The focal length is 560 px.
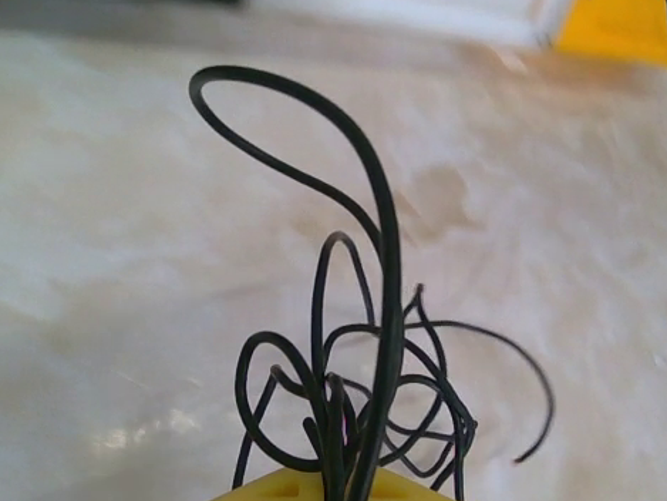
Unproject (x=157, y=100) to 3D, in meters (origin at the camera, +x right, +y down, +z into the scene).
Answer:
(-0.051, -0.043, 0.164)

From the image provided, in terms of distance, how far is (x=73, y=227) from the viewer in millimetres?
142

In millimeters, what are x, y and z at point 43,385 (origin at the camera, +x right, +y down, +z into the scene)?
(-68, 31, 128)

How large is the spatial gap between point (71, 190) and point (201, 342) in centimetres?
5.2

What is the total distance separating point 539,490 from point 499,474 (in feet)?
0.062

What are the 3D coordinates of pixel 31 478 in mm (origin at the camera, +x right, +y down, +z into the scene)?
(-68, 51, 121)

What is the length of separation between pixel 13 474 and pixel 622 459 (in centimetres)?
20.7

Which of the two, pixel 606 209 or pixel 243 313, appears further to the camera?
pixel 606 209

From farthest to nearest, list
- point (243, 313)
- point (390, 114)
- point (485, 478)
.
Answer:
point (390, 114)
point (485, 478)
point (243, 313)

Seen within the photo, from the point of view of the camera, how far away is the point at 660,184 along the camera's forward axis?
279mm

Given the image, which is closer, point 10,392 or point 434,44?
point 10,392

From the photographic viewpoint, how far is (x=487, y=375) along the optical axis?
19.2 centimetres

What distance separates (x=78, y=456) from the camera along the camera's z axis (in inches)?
4.98

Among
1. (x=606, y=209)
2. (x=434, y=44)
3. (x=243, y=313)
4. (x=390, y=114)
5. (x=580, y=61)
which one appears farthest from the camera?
(x=580, y=61)

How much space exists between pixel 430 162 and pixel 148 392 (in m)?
0.127

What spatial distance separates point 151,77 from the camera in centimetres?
16.5

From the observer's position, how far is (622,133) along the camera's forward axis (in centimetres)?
27.6

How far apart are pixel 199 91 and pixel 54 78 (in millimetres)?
39

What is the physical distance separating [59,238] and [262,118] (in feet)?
0.236

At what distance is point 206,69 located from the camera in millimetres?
170

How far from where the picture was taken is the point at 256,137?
0.577ft

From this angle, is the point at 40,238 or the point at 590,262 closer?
the point at 40,238

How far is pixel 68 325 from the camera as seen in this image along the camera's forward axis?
135 mm
